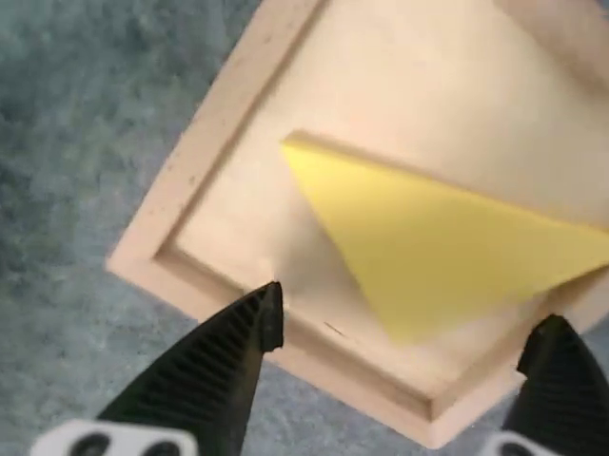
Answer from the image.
The tray at pixel x=220, y=105 is less than 6.7 cm from camera, true?
Answer: no
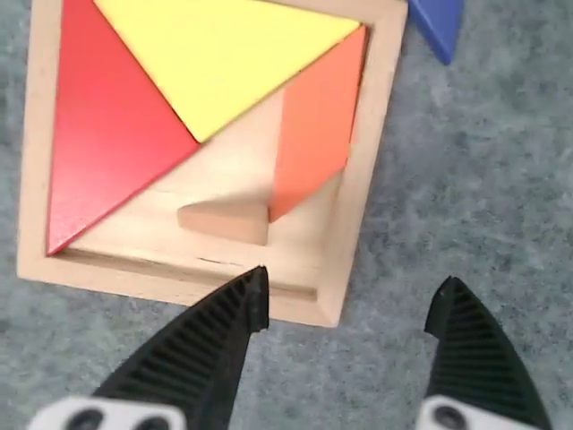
The square wooden tray at pixel x=354, y=225 is less than 20 cm from camera, true?
Answer: yes
